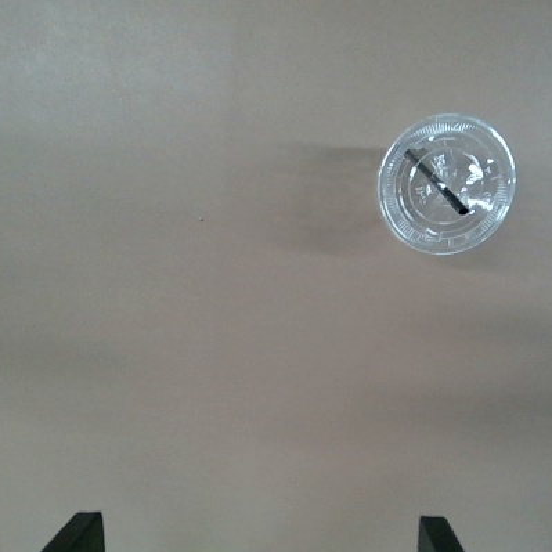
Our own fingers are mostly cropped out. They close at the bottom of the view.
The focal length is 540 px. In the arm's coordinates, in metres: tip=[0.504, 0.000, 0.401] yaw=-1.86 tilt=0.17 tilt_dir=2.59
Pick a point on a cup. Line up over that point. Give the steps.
Cup: at (447, 184)
Going straight down, the gripper lands at: (305, 281)
Offset right in the image ~ 0.108 m
Offset up in the image ~ 0.098 m
Image right, in the arm's axes = (cos(yaw), sin(yaw)) = (cos(-1.86), sin(-1.86)) = (-0.285, -0.958)
Image up, in the arm's axes = (-sin(yaw), cos(yaw)) = (0.958, -0.285)
Move = offset right * image right + offset up * image up = 0.108 * (-0.285, -0.958) + 0.098 * (0.958, -0.285) = (0.063, -0.131) m
Target = tip + move = (0.504, 0.000) + (0.063, -0.131) = (0.567, -0.131) m
Length of the move = sqrt(0.063**2 + (-0.131)**2) = 0.145 m
Lined up before the move (within 0.02 m)? 0.145 >= 0.02, so no
